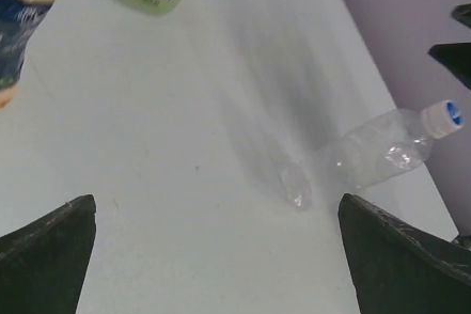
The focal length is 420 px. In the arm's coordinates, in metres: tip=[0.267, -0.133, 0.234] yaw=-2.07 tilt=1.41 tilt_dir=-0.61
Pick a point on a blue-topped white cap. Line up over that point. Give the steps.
Blue-topped white cap: pixel (442, 118)
Where the gripper would land: (43, 295)
Offset right in the image ≈ 0.270 m
Offset up in the image ≈ 0.152 m
Image right, in the arm's axes = (cos(yaw), sin(yaw)) = (cos(-2.07), sin(-2.07)) = (-0.479, -0.878)
Image up, in the arm's axes = (-sin(yaw), cos(yaw)) = (0.878, -0.479)
Move = offset right * image right + offset up * image up = 0.270 * (-0.479, -0.878) + 0.152 * (0.878, -0.479) = (0.004, -0.310) m
New position = tip + move = (0.267, -0.133) + (0.004, -0.310) = (0.271, -0.443) m
Distance to move = sqrt(0.004^2 + (-0.310)^2) = 0.310 m
Lined up before moving (within 0.02 m)? 0.310 >= 0.02, so no
